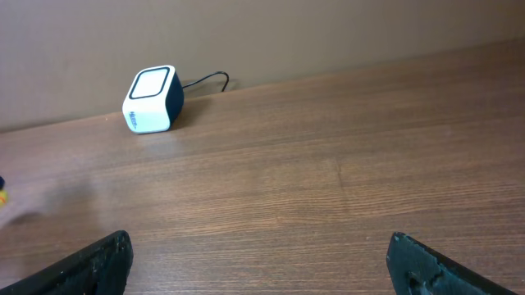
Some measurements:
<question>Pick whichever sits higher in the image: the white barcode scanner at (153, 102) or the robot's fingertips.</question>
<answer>the white barcode scanner at (153, 102)</answer>
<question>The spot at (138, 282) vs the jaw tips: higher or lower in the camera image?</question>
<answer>lower</answer>
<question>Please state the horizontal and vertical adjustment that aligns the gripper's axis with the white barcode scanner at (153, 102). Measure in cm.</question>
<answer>19.3cm to the left; 5.3cm down</answer>
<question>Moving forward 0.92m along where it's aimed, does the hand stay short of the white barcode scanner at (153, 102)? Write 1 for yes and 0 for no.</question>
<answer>0</answer>
